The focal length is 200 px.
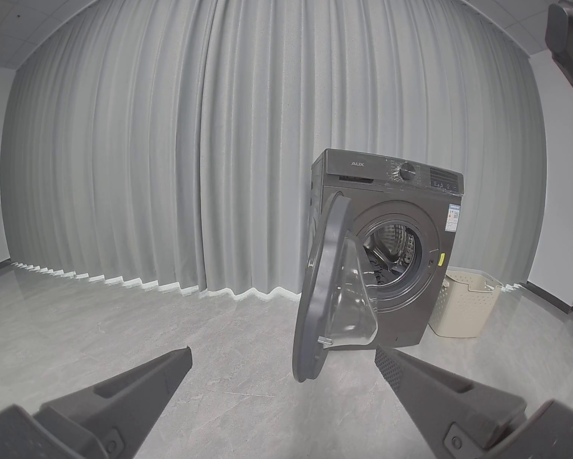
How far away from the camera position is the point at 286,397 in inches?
21.71

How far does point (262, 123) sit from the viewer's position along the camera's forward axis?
1.064 meters

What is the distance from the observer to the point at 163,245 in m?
1.191

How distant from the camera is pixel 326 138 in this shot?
110.0 cm

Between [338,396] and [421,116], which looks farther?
[421,116]

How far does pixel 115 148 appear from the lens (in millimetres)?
1036

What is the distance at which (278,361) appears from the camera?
0.727 meters

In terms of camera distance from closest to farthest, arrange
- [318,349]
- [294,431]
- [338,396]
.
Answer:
[318,349] → [294,431] → [338,396]

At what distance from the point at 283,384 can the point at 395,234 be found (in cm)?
90.5

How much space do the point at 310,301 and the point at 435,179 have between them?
0.694 m

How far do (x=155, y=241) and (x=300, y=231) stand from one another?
0.967 meters

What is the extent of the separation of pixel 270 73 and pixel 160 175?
910 millimetres

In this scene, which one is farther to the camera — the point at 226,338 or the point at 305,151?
the point at 305,151

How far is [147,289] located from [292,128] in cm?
149.4

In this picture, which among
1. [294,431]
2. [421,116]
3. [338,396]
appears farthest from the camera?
[421,116]

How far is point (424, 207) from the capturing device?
649mm

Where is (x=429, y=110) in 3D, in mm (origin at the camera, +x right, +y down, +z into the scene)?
(965, -829, 1057)

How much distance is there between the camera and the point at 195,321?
949 millimetres

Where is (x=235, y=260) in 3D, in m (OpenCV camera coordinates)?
(-0.326, 0.197, 1.210)

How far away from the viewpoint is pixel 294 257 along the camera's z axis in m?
1.227

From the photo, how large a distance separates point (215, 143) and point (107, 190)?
2.927 feet

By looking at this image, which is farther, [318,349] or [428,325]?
[428,325]

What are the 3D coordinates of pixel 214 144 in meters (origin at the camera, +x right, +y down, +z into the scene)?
(-0.423, -0.517, 1.086)
